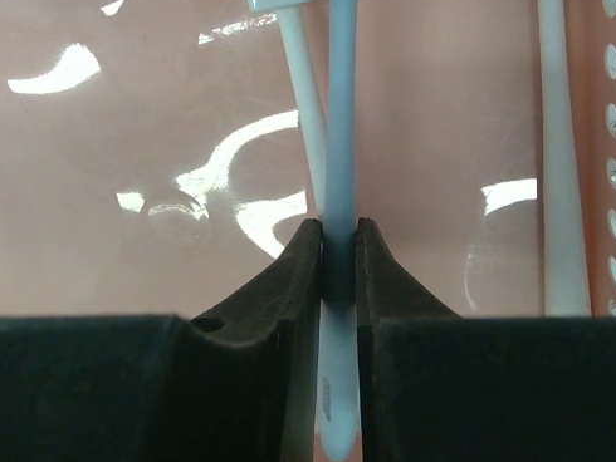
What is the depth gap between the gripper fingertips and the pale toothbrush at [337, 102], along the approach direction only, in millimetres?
6 millimetres
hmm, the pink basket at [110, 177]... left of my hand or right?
left
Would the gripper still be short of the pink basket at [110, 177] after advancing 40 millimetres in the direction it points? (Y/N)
N
